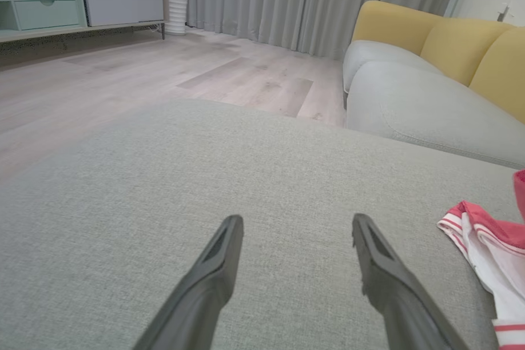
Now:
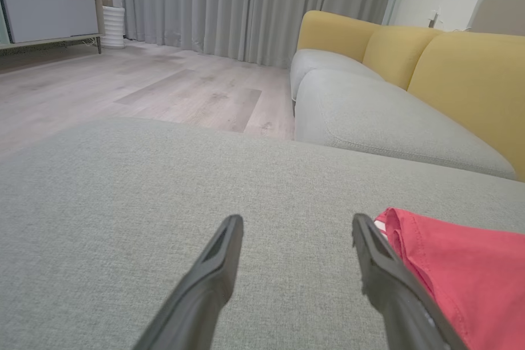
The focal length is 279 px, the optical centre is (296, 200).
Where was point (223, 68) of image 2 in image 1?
[277, 57]
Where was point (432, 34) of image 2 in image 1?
[501, 28]
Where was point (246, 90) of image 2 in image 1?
[298, 80]
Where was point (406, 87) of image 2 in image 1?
[468, 84]
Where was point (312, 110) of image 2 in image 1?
[369, 103]
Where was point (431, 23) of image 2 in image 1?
[500, 17]
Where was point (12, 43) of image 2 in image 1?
[89, 26]
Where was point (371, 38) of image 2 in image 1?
[432, 31]
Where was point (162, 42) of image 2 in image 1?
[220, 29]
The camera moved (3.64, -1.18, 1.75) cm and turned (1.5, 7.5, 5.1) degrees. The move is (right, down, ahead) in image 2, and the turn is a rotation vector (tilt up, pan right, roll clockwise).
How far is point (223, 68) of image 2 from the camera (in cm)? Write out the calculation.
Match in image 1: (277, 57)
Lens distortion: small
With the camera's turn undone = (277, 57) rotated by (-1.5, -7.5, -5.1) degrees = (228, 67)
Disparity in x = 228 - 223 = 5 px, too small to triangulate
Depth by eye ≈ 283.1 cm
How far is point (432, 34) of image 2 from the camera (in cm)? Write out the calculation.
Match in image 1: (501, 28)
Lens distortion: too large to triangulate
Depth by eye ≈ 151.1 cm
